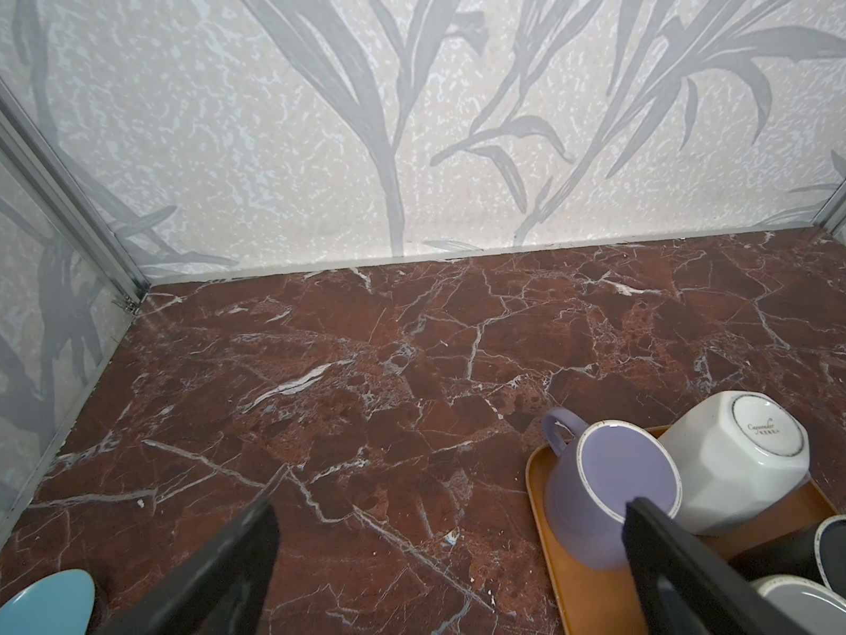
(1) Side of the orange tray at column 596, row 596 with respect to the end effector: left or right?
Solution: It's right for the orange tray at column 596, row 596.
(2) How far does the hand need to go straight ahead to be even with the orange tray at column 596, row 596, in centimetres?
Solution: Estimated 9.6 centimetres.
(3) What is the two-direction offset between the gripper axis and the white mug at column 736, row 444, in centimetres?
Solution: Aligning the claw with the white mug at column 736, row 444 in the tool frame takes 20.5 centimetres to the right and 10.1 centimetres down.
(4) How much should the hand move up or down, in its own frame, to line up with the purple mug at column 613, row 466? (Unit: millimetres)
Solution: The gripper's vertical error to the purple mug at column 613, row 466, expressed in its own frame, is 123 millimetres down.
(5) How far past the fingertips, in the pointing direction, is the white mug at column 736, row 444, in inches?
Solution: 4.9 inches or so.
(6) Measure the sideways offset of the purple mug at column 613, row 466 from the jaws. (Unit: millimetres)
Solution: About 122 millimetres to the right.
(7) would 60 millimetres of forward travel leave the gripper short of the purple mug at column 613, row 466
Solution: Yes
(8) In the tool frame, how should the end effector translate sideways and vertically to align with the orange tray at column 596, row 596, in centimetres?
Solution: It's 11.7 centimetres to the right and 22.3 centimetres down.
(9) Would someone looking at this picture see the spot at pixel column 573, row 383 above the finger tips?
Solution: Yes.
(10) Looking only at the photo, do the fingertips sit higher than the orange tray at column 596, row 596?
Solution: Yes.
